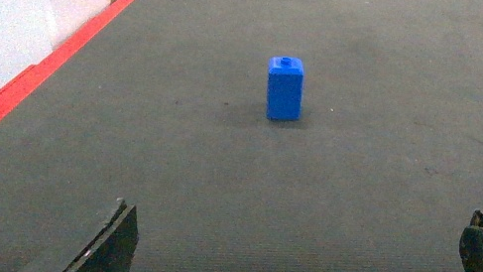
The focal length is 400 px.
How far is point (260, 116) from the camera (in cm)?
55.3
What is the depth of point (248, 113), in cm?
55.9
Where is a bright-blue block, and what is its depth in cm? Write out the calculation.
Position in the image: (283, 95)
Opposite edges: (283, 119), (287, 56)
Size in pixels = √((287 − 283)² + (119 − 56)²) = 63 px
Real size ≈ 8.4 cm
Depth = focal length × real size ÷ size in pixels = 400 × 8.4 ÷ 63 = 53.3 cm
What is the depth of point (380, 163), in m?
0.47
